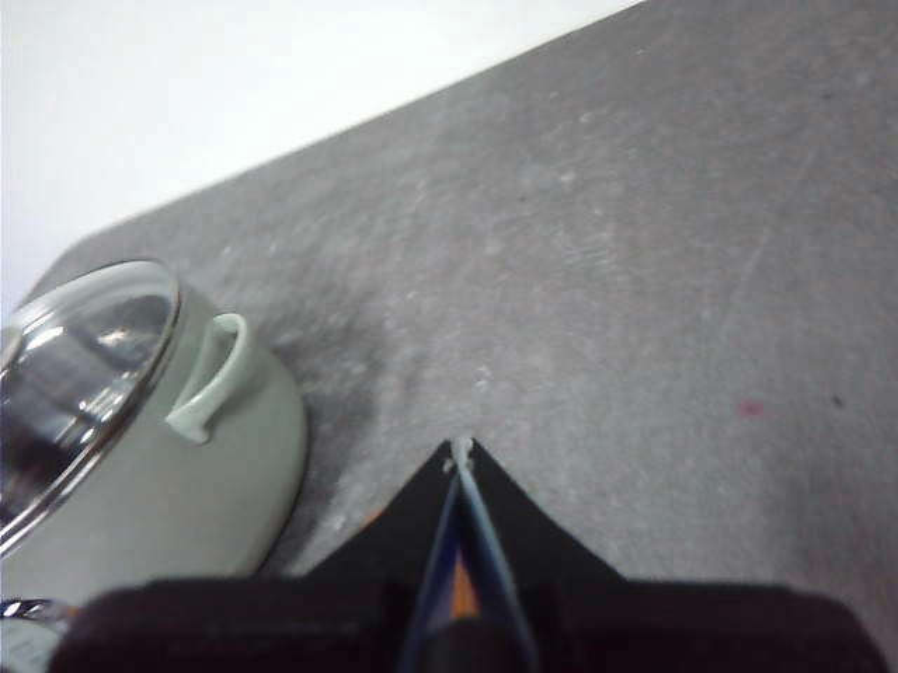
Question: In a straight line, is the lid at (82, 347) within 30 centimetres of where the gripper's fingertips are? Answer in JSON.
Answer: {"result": false}

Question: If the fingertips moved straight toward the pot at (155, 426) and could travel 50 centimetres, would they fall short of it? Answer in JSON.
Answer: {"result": false}

